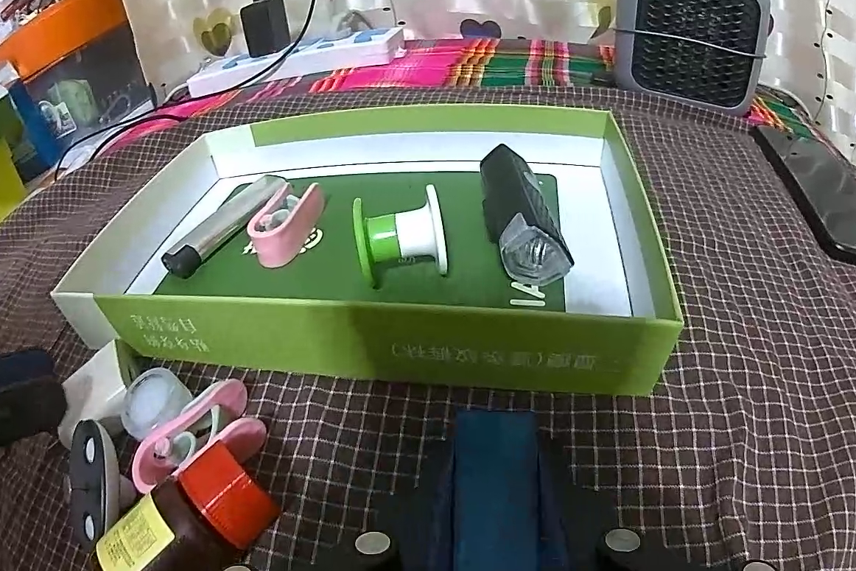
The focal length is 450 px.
[INFO] the grey fan heater depth estimate: 0.25 m.
[INFO] camera range to the green-capped spool: 0.16 m.
[INFO] distance from camera to the black phone: 0.22 m.
[INFO] the black bike light seen at (523, 214) → the green-capped spool seen at (389, 242) length: 0.05 m.
